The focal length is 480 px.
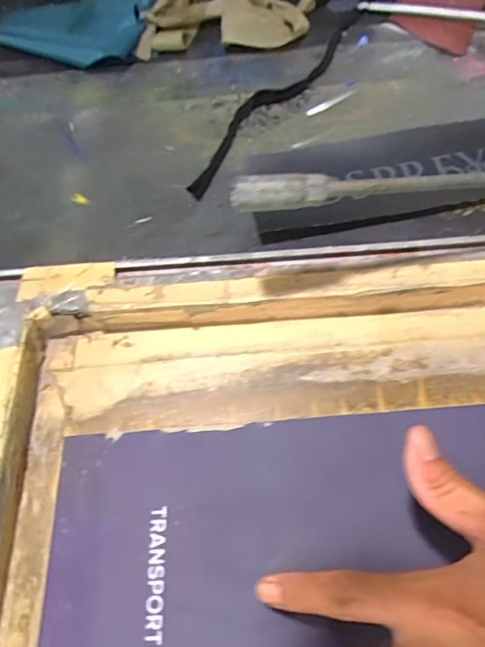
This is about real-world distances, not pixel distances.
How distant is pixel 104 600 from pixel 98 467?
0.073 metres

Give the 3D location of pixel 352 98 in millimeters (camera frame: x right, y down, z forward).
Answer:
(100, -204, 445)

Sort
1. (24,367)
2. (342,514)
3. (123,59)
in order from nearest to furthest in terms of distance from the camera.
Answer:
(342,514) < (24,367) < (123,59)

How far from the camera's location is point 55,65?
479mm

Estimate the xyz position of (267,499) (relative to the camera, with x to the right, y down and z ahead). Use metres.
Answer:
(0.014, 0.102, 0.276)

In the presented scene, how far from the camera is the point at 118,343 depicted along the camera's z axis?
33.4 centimetres

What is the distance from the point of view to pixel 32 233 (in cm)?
38.7

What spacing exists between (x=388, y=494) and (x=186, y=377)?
14.3cm

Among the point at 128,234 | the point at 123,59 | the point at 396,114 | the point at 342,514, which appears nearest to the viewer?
the point at 342,514

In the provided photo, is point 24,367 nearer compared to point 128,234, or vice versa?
point 24,367

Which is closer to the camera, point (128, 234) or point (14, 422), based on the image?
point (14, 422)

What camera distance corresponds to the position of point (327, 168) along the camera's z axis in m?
0.400

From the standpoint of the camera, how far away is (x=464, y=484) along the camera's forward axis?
212 mm

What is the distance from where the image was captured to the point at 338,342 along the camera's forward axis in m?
0.322

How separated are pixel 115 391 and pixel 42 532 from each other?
0.092 meters

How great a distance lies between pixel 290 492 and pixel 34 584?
0.150 metres

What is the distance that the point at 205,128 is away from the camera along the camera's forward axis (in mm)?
443

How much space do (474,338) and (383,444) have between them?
0.323 ft

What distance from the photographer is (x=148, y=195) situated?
0.399 meters

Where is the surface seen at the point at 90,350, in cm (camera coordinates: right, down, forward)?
(-10.3, 1.9, 33.3)

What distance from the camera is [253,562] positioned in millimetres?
259

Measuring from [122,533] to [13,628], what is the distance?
6.9 centimetres

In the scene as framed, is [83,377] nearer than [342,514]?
No
